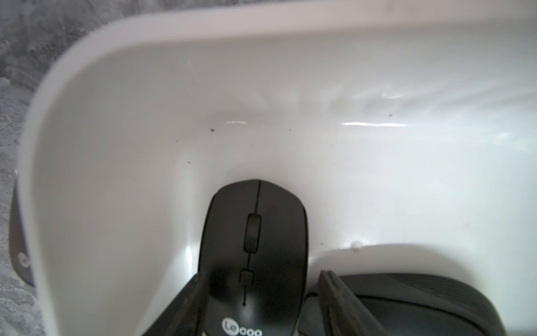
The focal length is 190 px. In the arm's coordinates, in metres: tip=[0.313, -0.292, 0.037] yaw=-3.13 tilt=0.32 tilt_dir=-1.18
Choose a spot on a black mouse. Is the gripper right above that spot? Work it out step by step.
Black mouse: pixel (254, 239)
Where the gripper would land: (263, 278)
Error right in the picture ≈ -0.005 m
Error up in the picture ≈ 0.020 m
Picture right, in the arm's axes = (cos(yaw), sin(yaw)) = (cos(-3.13), sin(-3.13)) = (-1.000, -0.012)
Picture up, in the arm's axes = (-sin(yaw), cos(yaw)) = (0.012, -1.000)
Move = error right × picture right + error up × picture up = -0.005 × (-1.000, -0.012) + 0.020 × (0.012, -1.000) = (0.005, -0.020) m
Target = tip + move = (0.313, -0.292) + (0.005, -0.020) = (0.318, -0.312) m
Length of the move = √(0.005² + (-0.020)²) = 0.021 m
Lined up (within 0.02 m)? 0.021 ≥ 0.02, so no
